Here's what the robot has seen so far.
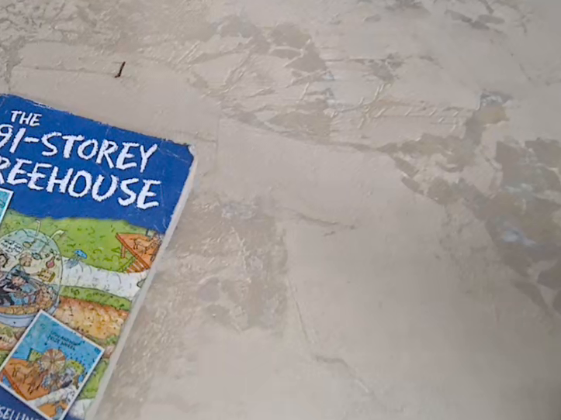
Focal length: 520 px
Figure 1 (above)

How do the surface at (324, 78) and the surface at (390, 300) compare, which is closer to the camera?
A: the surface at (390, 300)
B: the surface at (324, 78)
A: the surface at (390, 300)
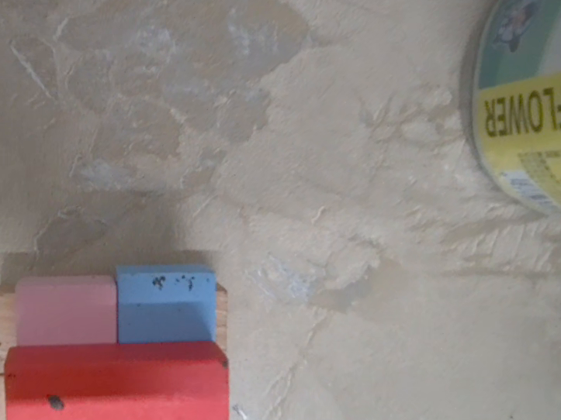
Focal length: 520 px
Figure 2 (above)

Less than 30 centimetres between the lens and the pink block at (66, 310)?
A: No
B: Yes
B: Yes
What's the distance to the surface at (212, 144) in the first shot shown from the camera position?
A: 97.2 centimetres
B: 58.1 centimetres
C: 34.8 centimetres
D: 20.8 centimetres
C: 34.8 centimetres
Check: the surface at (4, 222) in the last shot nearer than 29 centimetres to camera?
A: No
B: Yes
B: Yes
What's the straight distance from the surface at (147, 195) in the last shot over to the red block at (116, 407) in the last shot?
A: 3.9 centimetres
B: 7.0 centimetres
B: 7.0 centimetres
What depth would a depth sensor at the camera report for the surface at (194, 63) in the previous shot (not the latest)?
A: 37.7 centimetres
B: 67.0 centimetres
A: 37.7 centimetres
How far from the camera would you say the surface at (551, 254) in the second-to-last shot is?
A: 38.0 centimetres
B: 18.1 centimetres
A: 38.0 centimetres
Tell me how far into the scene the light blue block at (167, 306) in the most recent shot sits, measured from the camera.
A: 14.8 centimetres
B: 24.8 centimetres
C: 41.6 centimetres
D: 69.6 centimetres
A: 14.8 centimetres
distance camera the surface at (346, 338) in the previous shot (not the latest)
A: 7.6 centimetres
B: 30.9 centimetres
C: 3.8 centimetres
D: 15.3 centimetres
B: 30.9 centimetres
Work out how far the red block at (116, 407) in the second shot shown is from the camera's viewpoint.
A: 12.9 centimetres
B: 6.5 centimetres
A: 12.9 centimetres
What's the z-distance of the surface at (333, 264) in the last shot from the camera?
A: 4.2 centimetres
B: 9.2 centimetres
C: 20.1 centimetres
C: 20.1 centimetres
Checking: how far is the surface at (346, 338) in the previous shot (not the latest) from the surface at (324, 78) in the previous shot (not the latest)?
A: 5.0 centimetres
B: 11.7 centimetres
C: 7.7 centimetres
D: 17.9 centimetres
D: 17.9 centimetres
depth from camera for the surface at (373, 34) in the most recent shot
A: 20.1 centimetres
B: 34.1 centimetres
A: 20.1 centimetres
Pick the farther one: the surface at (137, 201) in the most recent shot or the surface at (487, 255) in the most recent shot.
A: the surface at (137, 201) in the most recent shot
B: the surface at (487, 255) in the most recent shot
B: the surface at (487, 255) in the most recent shot
